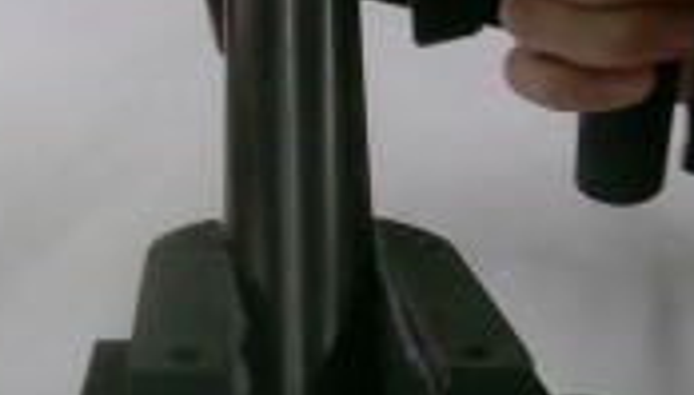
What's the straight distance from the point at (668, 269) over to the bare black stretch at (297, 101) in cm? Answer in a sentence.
distance from the point at (668, 269) to the bare black stretch at (297, 101) is roughly 30cm
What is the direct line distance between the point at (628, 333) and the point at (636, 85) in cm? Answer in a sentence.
The distance of the point at (628, 333) from the point at (636, 85) is about 13cm.
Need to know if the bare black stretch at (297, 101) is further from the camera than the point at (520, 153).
No.
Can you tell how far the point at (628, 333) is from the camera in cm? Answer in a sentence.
Along the camera's viewing axis, the point at (628, 333) is 32cm out.
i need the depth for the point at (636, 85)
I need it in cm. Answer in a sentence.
From where the picture was taken, the point at (636, 85) is about 22cm away.
